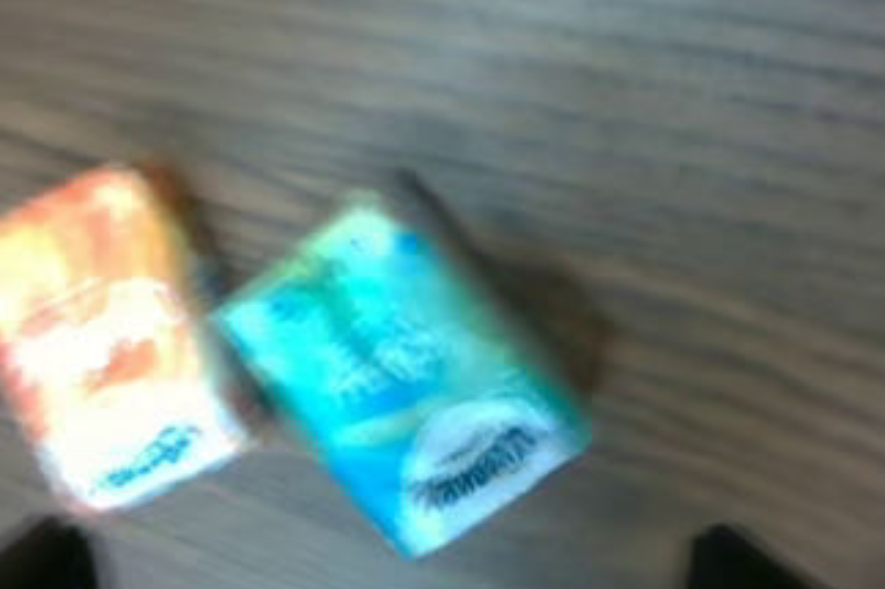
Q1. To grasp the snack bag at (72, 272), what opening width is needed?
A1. approximately 0.053 m

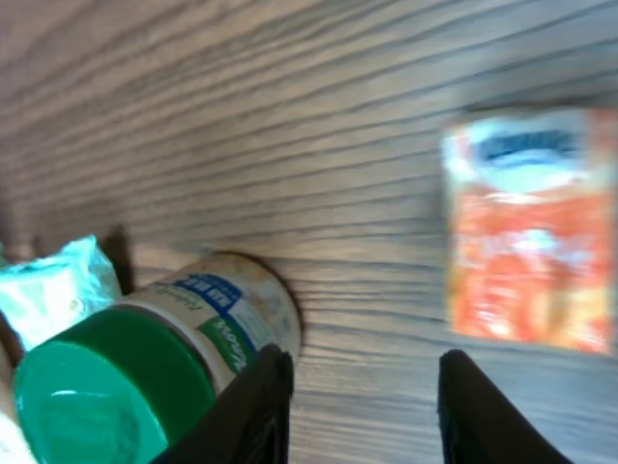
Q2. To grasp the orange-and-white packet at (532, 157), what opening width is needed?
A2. approximately 0.048 m

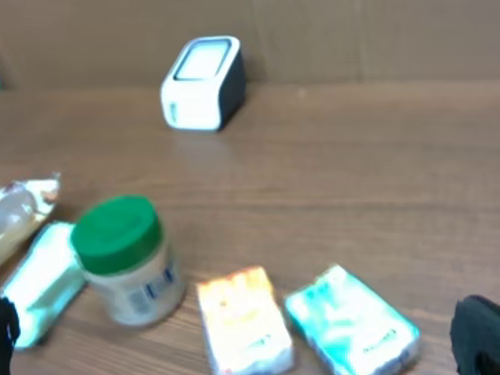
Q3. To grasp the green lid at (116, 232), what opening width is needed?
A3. approximately 0.060 m

